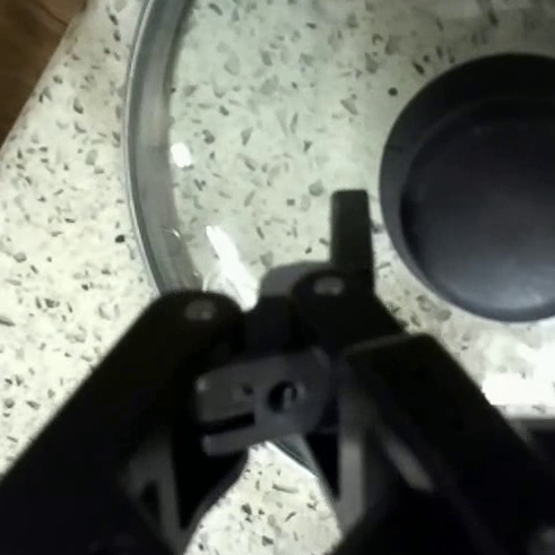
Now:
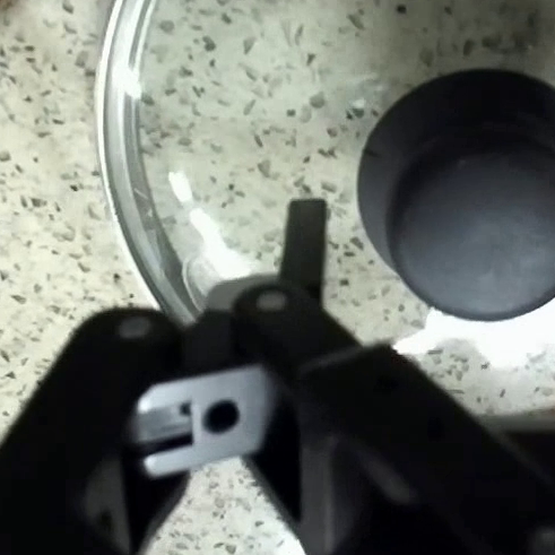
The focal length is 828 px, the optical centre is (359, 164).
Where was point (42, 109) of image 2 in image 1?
[54, 208]
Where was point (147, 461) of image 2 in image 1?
on the gripper
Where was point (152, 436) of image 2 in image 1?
on the gripper
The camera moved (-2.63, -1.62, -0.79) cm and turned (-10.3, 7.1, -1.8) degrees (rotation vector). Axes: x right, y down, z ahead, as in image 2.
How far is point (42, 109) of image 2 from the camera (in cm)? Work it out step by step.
In image 1: (54, 208)
Lens distortion: small
Without the rotation = (54, 208) rotated by (10.3, -7.1, 1.8) degrees = (-71, 45)
Parallax in x = -71 - 42 = -113 px
Pixels from centre = -71 - 359 = -430 px
Depth = (focal length * move right - pixels from centre * move ahead) / parallax = (828 * (-2.63) - (-430) * (-0.79)) / (-113) = (-2177.64 - 339.7) / (-113) = -2517.34 / (-113) = 22.3 cm
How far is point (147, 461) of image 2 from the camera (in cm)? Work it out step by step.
In image 1: it moves with the camera, so can't triangulate
Depth: about 11.4 cm
